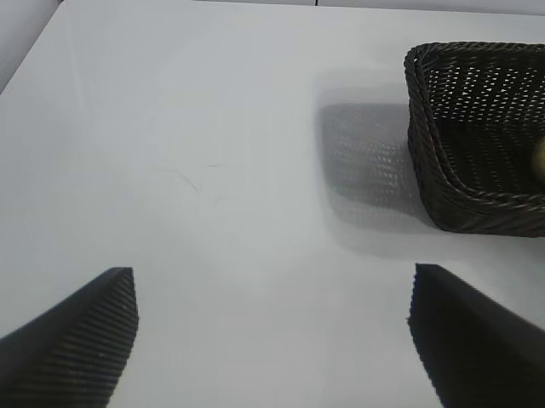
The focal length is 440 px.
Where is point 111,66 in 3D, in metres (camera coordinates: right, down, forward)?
(-0.207, -0.159, 0.554)

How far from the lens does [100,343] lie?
0.311 feet

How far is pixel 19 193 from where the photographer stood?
0.424 m

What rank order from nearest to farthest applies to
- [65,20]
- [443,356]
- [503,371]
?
[503,371]
[443,356]
[65,20]

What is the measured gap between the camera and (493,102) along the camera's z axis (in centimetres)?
48.0

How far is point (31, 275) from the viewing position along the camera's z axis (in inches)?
14.61

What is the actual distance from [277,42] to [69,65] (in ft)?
0.879

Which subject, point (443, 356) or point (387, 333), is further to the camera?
point (387, 333)

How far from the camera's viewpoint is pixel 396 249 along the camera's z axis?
406 millimetres

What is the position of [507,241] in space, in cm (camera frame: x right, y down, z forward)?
(21.6, 4.6, 41.6)

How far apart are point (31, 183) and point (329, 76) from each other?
1.193 feet

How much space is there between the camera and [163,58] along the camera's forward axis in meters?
0.571

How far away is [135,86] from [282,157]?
0.207 metres

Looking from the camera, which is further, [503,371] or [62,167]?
[62,167]

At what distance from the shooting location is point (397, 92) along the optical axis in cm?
55.1

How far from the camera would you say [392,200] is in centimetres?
44.3

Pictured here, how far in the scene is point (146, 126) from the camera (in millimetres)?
493

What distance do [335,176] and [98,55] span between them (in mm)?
347

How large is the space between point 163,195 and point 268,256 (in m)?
0.124

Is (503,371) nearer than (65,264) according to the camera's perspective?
Yes

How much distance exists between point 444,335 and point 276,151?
38.2 cm

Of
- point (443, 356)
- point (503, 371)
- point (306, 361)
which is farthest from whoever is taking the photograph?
point (306, 361)

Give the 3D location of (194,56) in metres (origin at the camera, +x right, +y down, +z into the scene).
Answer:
(-0.108, -0.179, 0.576)
